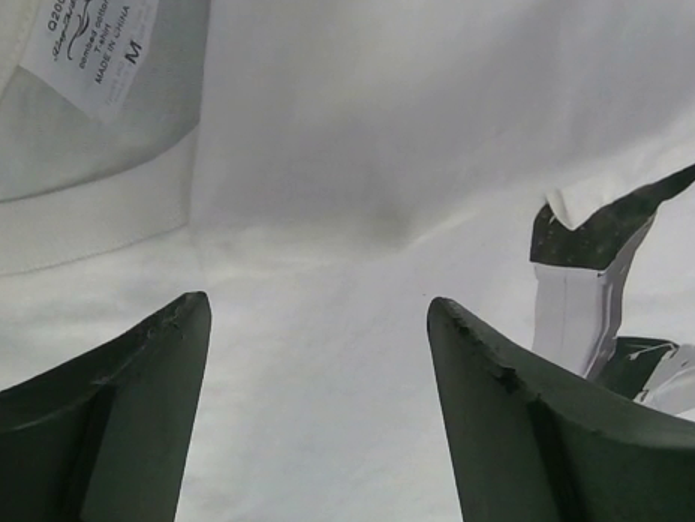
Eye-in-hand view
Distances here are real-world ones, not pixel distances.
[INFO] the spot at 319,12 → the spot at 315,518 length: 20 cm
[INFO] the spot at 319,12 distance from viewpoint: 14 cm
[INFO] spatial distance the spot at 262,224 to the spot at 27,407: 10 cm
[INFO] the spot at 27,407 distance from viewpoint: 8 cm
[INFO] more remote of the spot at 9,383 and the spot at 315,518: The spot at 315,518
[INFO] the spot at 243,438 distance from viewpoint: 21 cm
